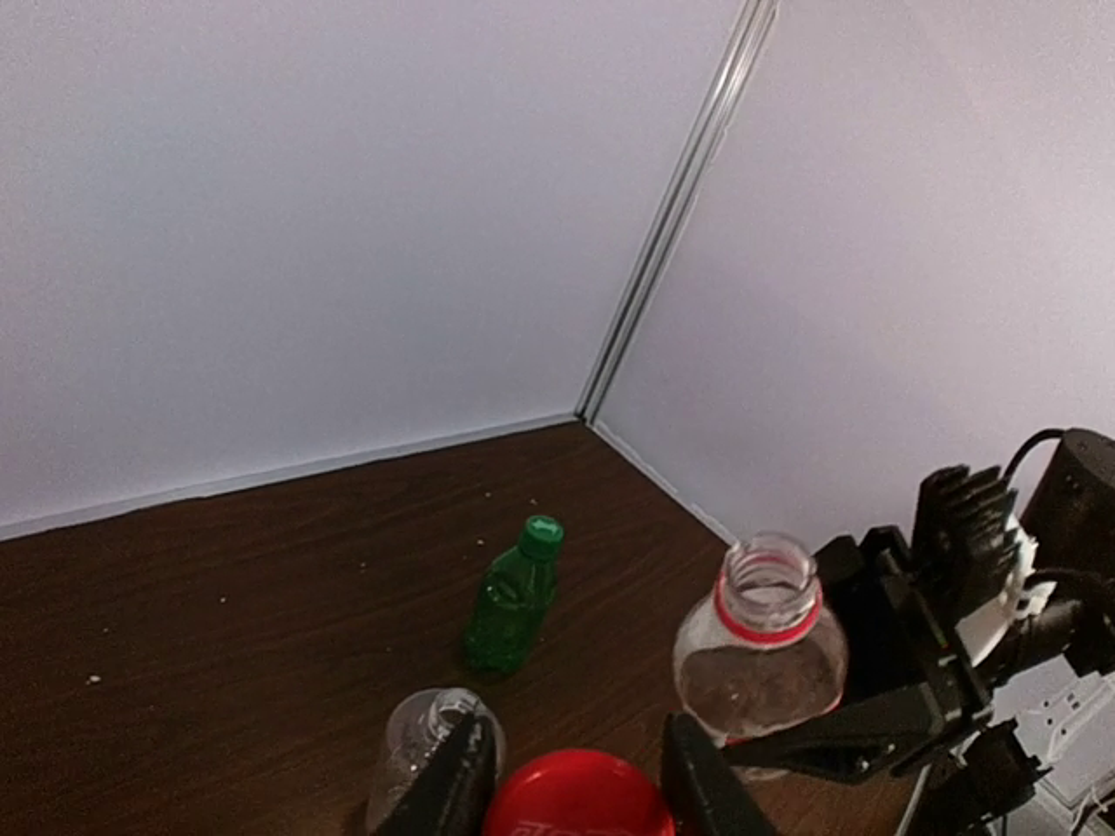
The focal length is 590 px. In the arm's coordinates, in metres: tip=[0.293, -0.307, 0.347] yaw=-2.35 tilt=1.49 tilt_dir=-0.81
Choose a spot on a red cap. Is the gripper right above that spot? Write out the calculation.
Red cap: at (575, 800)
Where the gripper would land: (579, 738)
Offset right in the picture: about -0.001 m
Offset up in the picture: about -0.013 m
Picture right, in the arm's axes = (cos(yaw), sin(yaw)) = (cos(-2.35), sin(-2.35)) = (-0.703, -0.711)
Picture up, in the arm's axes = (-sin(yaw), cos(yaw)) = (0.711, -0.703)
Move = offset right * picture right + offset up * picture up = -0.001 * (-0.703, -0.711) + (-0.013) * (0.711, -0.703) = (-0.009, 0.010) m
Target = tip + move = (0.293, -0.307) + (-0.009, 0.010) = (0.284, -0.297) m
Length of the move = sqrt((-0.009)^2 + 0.010^2) = 0.013 m
Lined up (within 0.02 m)? 0.013 < 0.02, so yes
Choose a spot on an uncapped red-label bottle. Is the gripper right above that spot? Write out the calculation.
Uncapped red-label bottle: at (762, 653)
Where the gripper would land: (579, 738)
Offset right in the picture: about 0.065 m
Offset up in the picture: about 0.051 m
Picture right, in the arm's axes = (cos(yaw), sin(yaw)) = (cos(-2.35), sin(-2.35)) = (-0.703, -0.711)
Picture up, in the arm's axes = (-sin(yaw), cos(yaw)) = (0.711, -0.703)
Move = offset right * picture right + offset up * picture up = 0.065 * (-0.703, -0.711) + 0.051 * (0.711, -0.703) = (-0.009, -0.082) m
Target = tip + move = (0.293, -0.307) + (-0.009, -0.082) = (0.284, -0.389) m
Length of the move = sqrt((-0.009)^2 + (-0.082)^2) = 0.082 m
Lined up (within 0.02 m)? 0.082 >= 0.02, so no
